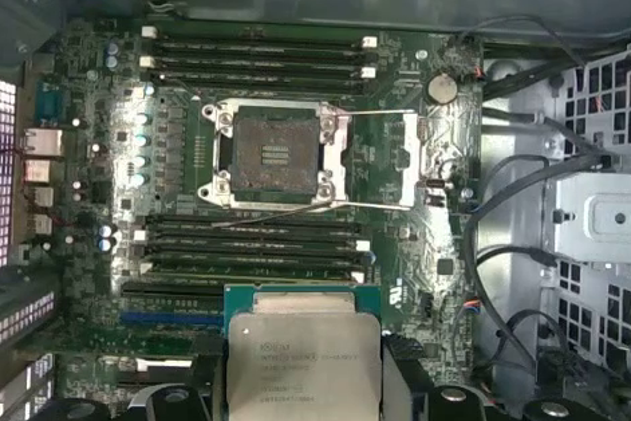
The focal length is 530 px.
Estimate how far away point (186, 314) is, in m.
0.365
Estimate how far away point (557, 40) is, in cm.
35.6
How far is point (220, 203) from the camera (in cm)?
36.7
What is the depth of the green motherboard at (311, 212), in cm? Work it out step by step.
Real size ≈ 28.5 cm
Endpoints: (50, 214), (464, 212)
Size in pixels = √((464 - 50)² + (214 - 212)²) = 414 px
Distance from the camera = focal length × real size / size in pixels = 530 × 28.5 / 414 = 36.5 cm
